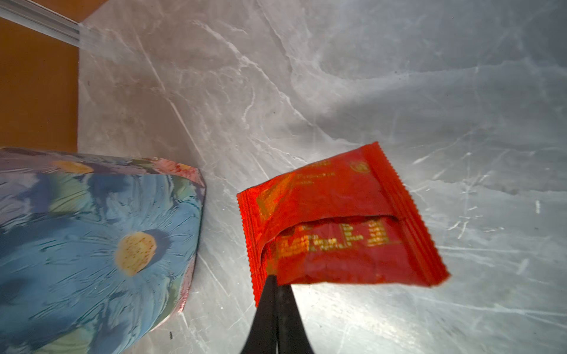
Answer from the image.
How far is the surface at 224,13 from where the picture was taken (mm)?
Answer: Estimated at 262 mm.
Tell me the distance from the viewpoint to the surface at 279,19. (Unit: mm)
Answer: Roughly 220 mm.
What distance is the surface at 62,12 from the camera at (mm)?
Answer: About 476 mm from the camera.
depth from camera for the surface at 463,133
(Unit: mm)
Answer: I'd estimate 144 mm.
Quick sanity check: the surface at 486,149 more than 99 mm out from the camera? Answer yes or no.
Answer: Yes.
